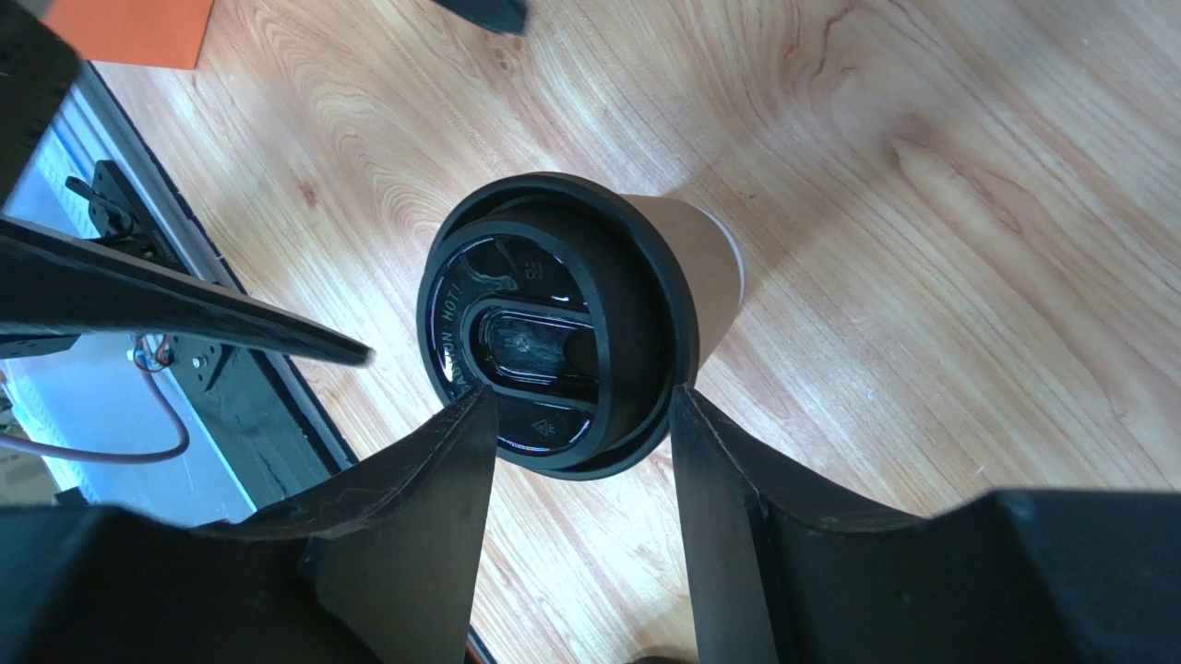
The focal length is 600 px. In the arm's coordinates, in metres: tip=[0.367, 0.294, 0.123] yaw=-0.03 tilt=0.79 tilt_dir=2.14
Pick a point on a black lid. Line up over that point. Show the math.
Black lid: pixel (555, 319)
Where the gripper would land: (583, 396)
Offset right in the picture ≈ -0.010 m
Offset up in the picture ≈ 0.019 m
Picture right, in the arm's axes = (cos(yaw), sin(yaw)) = (cos(-0.03), sin(-0.03)) = (1.000, -0.030)
Picture up, in the arm's axes = (-sin(yaw), cos(yaw)) = (0.030, 1.000)
Move = offset right * picture right + offset up * picture up = -0.010 * (1.000, -0.030) + 0.019 * (0.030, 1.000) = (-0.009, 0.019) m
New position = tip + move = (0.367, 0.294) + (-0.009, 0.019) = (0.358, 0.313) m
Length of the move = sqrt((-0.009)^2 + 0.019^2) = 0.021 m
Lined up to begin with (within 0.02 m)? 0.021 >= 0.02, so no
